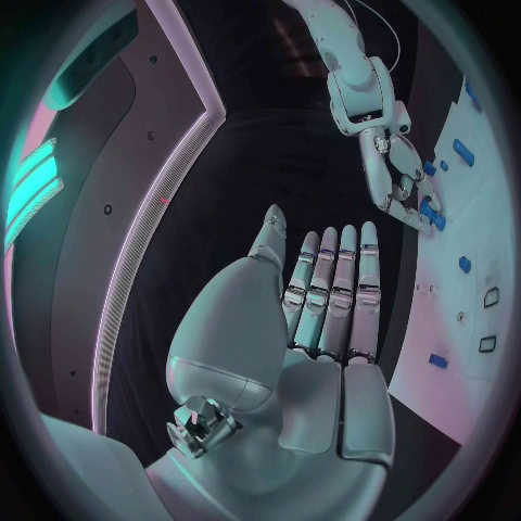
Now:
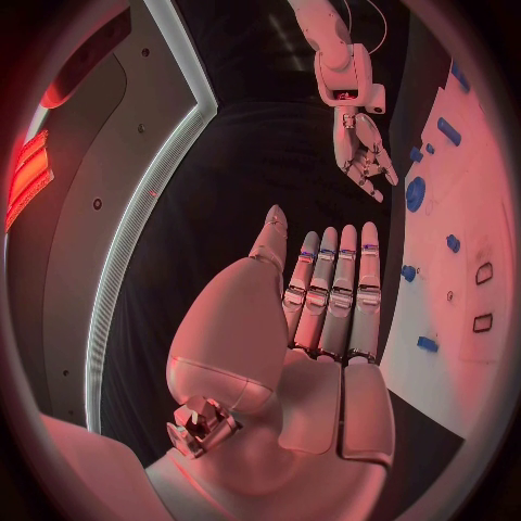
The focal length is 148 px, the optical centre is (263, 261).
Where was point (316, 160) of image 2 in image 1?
[325, 168]
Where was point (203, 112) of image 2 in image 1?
[212, 118]
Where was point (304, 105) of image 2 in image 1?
[312, 112]
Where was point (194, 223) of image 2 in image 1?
[204, 229]
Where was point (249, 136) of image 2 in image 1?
[258, 143]
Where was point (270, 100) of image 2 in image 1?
[279, 106]
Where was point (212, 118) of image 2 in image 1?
[220, 125]
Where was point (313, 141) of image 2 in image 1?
[322, 149]
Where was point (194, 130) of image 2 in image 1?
[203, 137]
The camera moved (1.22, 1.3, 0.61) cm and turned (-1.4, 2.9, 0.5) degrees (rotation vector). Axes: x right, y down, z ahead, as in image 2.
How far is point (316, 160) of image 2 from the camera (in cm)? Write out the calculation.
Match in image 1: (325, 168)
Lens distortion: too large to triangulate
Depth by eye ~ 65.0 cm
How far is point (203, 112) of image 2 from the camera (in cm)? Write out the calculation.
Match in image 1: (212, 118)
Lens distortion: too large to triangulate
Depth by eye ~ 107.9 cm
